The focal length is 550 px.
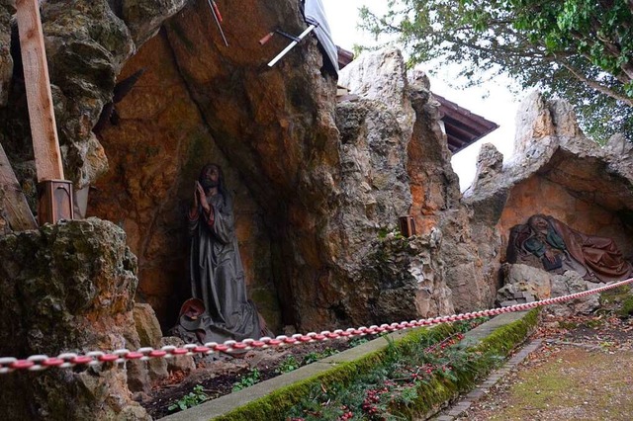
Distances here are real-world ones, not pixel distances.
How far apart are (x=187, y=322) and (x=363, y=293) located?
92.9 inches

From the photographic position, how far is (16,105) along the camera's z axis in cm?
371

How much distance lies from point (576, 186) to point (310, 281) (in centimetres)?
864

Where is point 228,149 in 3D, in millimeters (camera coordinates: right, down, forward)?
(-1208, -840, 7652)

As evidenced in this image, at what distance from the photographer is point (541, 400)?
495 cm

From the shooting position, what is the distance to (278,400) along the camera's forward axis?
12.1ft

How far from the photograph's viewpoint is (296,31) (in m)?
6.64

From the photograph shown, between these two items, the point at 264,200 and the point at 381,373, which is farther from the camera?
the point at 264,200

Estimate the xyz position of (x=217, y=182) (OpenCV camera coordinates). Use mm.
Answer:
(-1248, -354, 6961)

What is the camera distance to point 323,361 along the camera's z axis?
491 cm

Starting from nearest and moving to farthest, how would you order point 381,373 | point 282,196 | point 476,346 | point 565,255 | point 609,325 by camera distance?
point 381,373, point 476,346, point 282,196, point 609,325, point 565,255

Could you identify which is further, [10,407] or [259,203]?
[259,203]

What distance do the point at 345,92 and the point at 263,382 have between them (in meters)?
6.55

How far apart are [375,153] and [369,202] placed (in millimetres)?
1428

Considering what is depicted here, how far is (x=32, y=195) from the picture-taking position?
3.57m

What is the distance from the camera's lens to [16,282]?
9.29 feet

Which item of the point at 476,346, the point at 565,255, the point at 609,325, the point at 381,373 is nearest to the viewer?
the point at 381,373

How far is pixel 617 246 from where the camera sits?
43.7ft

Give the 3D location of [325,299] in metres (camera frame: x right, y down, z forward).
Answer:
(0.13, 1.22, 7.54)

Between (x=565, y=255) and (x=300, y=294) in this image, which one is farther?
(x=565, y=255)

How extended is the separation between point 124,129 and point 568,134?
34.0 feet

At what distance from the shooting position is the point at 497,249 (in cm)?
1228

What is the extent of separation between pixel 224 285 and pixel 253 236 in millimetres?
1528
